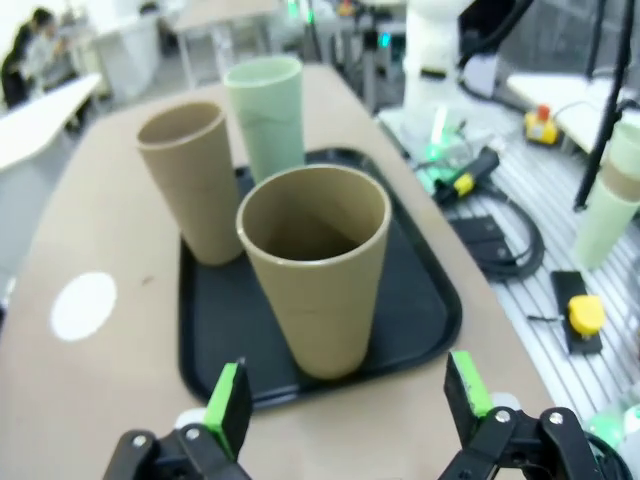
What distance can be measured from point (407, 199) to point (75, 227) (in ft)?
1.58

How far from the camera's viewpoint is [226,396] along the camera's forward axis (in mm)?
104

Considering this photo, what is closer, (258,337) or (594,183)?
(258,337)

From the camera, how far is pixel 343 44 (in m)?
2.24

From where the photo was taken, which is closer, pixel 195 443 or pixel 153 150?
pixel 195 443

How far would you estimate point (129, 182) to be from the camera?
532 millimetres

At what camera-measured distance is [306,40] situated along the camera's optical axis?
1852 millimetres

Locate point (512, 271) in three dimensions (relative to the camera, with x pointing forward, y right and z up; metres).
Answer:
(0.511, 0.298, -0.038)

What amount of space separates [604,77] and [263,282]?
161.0 cm

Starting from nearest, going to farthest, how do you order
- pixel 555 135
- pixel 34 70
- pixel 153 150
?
pixel 153 150 < pixel 555 135 < pixel 34 70

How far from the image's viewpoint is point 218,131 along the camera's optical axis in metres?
0.29

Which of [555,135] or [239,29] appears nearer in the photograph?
[555,135]

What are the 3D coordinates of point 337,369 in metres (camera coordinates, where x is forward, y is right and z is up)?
(0.278, 0.014, -0.097)

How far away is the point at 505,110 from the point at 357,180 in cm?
91.0

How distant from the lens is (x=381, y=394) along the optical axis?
28.3 centimetres

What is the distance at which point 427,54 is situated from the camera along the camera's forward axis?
2.118ft

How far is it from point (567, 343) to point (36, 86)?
355.7 cm

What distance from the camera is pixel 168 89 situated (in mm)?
3112

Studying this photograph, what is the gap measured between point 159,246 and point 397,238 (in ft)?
0.94

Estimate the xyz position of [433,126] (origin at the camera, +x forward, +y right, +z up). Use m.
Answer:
(0.738, 0.246, 0.260)

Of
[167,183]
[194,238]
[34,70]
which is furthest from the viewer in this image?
[34,70]

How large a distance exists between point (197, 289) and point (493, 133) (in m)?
0.78

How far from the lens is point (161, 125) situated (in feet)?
1.07
